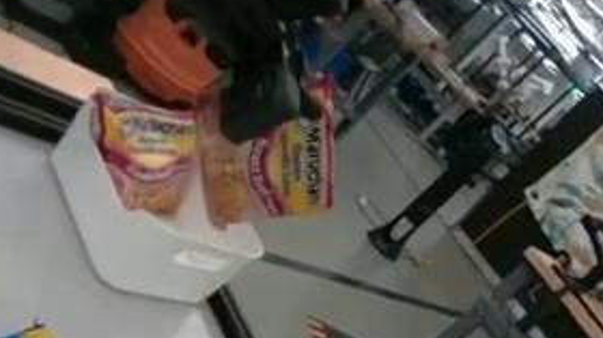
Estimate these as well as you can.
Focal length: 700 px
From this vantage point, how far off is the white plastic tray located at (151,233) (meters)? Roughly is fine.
0.60 m.
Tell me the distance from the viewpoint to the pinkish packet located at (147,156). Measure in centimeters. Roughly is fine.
69 cm.
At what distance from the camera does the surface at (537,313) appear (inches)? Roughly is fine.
110 in.
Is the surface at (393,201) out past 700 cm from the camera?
No.
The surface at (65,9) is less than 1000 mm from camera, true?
No.
